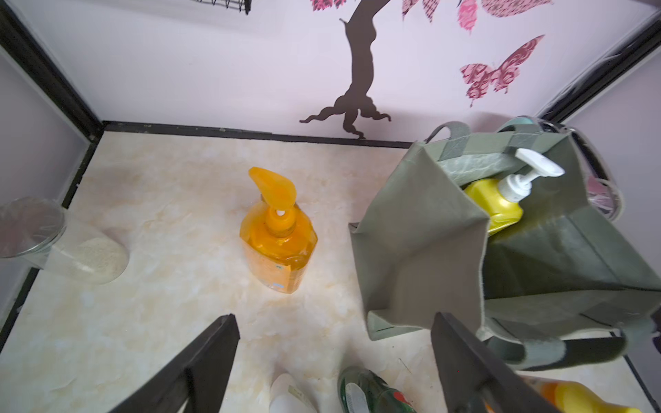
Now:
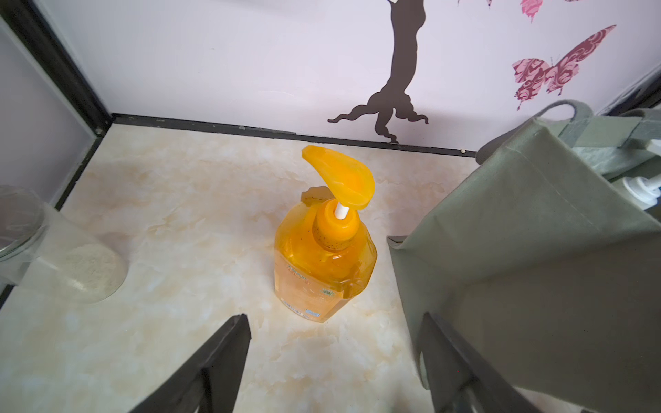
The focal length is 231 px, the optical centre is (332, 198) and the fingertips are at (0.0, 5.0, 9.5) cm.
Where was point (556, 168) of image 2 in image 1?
[432, 176]
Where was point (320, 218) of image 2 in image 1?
[266, 215]
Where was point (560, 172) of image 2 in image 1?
[435, 178]
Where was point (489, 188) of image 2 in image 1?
[402, 187]
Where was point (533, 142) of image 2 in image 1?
[419, 157]
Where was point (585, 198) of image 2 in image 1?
[449, 196]
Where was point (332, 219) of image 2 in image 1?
[274, 216]
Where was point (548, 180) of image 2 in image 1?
[430, 183]
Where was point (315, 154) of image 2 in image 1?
[256, 174]
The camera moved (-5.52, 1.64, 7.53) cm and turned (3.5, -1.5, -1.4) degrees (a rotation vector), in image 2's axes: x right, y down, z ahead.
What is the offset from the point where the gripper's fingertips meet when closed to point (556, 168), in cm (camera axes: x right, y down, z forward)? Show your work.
Match in image 1: (432, 176)
Lens distortion: small
Corrected for the turn = (432, 176) rotated by (-3.5, 1.5, 1.4) degrees = (439, 193)
Shift in x = 439 - 556 = -117 px
Pixels from centre = 439 - 332 = 107 px
Depth = (focal length * move right - pixels from centre * move ahead) / shift = (231 * (-5.52) - 107 * 7.53) / (-117) = (-1275.12 - 805.71) / (-117) = -2080.83 / (-117) = 17.8 cm
Right of the camera ≈ 17.2 cm
Down from the camera ≈ -2.1 cm
From the fingertips = (right, down, depth) - fingertips = (17.2, -2.1, 17.8) - (0.0, 5.0, 9.5) = (17.2, -7.1, 8.3) cm
Between the fingers? no
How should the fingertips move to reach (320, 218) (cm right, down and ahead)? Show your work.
Match in image 1: (266, 215)
Lens distortion: small
Corrected for the turn = (266, 215) rotated by (-3.5, 1.5, 1.4) degrees = (272, 228)
Shift in x = 272 - 320 = -48 px
Pixels from centre = 272 - 332 = -60 px
Depth = (focal length * move right - pixels from centre * move ahead) / shift = (231 * (-5.52) - (-60) * 7.53) / (-48) = (-1275.12 - (-451.8)) / (-48) = -823.32 / (-48) = 17.2 cm
Right of the camera = (x - centre x) * depth / focal length = (320 - 332) * 17.2 / 231 = -0.9 cm
Down from the camera = (y - centre y) * depth / focal length = (218 - 198) * 17.2 / 231 = 1.5 cm
From the fingertips = (right, down, depth) - fingertips = (-0.9, 1.5, 17.2) - (0.0, 5.0, 9.5) = (-0.9, -3.5, 7.7) cm
Between the fingers? no
